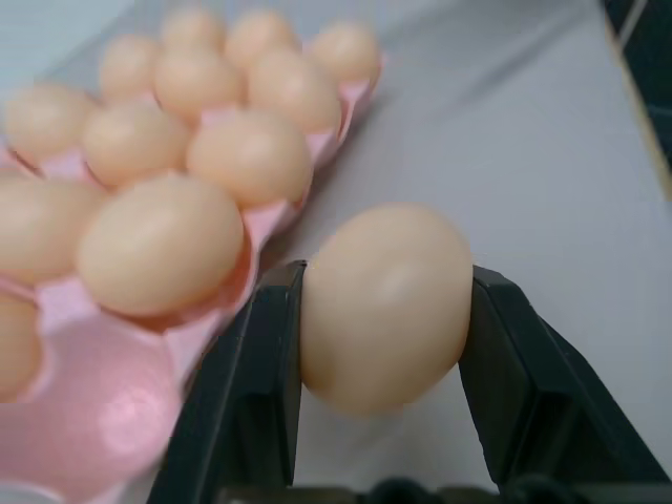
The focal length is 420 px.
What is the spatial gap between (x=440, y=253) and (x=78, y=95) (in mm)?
178

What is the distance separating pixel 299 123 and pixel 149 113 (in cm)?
5.7

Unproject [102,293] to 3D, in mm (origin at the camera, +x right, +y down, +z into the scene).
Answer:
(-65, 11, 114)

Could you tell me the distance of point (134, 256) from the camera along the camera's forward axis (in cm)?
11.0

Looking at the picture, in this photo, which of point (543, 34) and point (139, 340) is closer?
point (139, 340)

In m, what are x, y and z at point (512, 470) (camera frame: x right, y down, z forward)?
(0.030, 0.036, 0.068)

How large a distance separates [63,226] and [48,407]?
0.054 meters

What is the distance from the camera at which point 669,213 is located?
0.165 meters

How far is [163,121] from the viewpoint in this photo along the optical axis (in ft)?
0.516

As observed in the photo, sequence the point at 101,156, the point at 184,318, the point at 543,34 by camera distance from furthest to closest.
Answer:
1. the point at 543,34
2. the point at 101,156
3. the point at 184,318

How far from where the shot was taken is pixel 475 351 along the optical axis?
0.079 m

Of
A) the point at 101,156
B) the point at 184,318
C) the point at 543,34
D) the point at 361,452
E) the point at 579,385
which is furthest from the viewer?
the point at 543,34

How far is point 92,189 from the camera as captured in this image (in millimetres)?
140

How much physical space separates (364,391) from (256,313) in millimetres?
26

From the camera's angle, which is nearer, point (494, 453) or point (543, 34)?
point (494, 453)

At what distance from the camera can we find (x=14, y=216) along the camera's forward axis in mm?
123

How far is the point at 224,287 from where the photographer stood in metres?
0.127

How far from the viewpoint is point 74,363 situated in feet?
0.393

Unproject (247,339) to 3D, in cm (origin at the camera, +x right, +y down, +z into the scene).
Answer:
(-1.4, 1.4, 6.7)

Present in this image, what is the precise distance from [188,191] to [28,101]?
0.105m

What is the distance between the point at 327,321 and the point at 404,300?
15 mm

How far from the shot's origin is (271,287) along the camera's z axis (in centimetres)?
8.3

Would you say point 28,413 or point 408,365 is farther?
point 28,413
